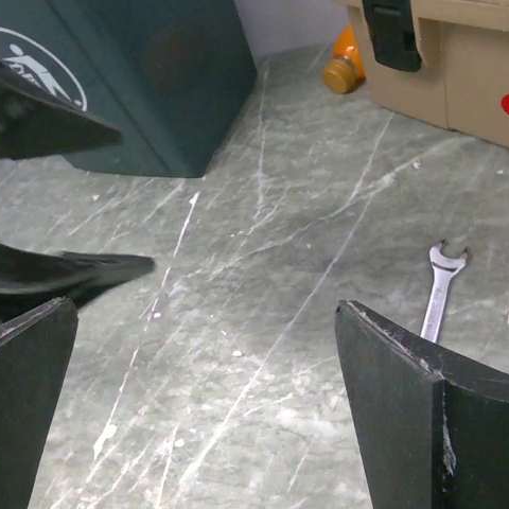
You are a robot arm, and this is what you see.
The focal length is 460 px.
Question: The bin near (126, 74), left of the hand or right of it?
Options: left | right
Answer: left

Question: Checking: how far is the bin near (126, 74) from my camera right now?
Options: 22.3 centimetres | 97.7 centimetres | 46.7 centimetres
Answer: 46.7 centimetres

